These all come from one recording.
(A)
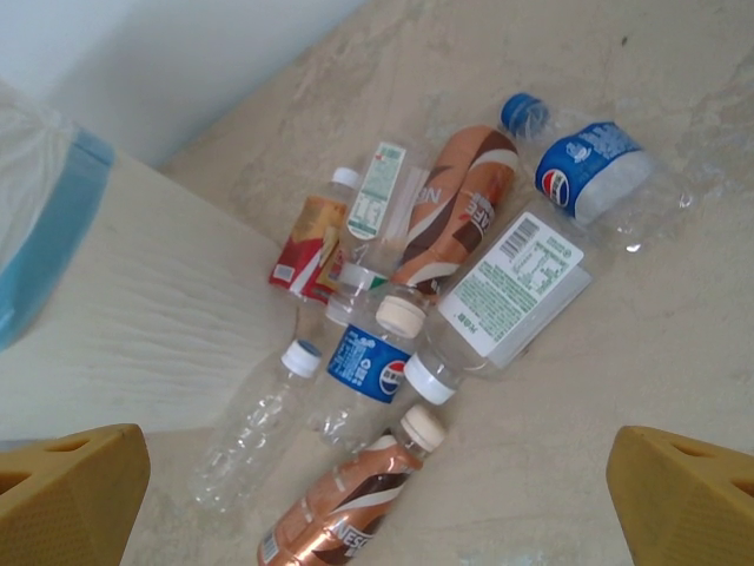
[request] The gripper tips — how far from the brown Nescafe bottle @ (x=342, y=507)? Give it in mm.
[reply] 259
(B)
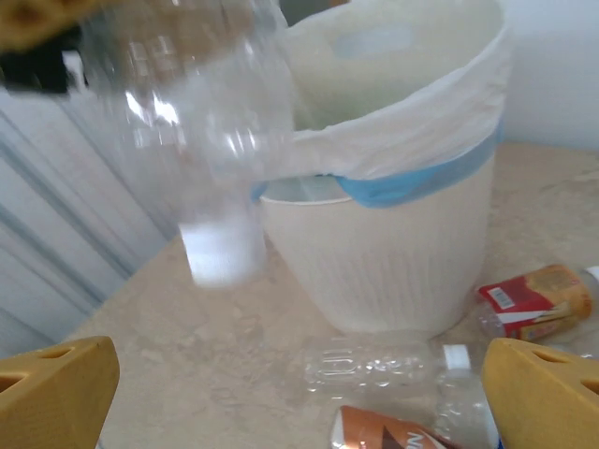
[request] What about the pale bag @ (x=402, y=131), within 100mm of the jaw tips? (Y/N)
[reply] N
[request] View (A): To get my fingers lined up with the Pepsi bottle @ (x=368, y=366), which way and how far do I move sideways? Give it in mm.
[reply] left 8
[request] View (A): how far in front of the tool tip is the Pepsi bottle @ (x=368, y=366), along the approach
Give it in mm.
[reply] 207
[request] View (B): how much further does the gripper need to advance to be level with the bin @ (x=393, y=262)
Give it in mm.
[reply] 191
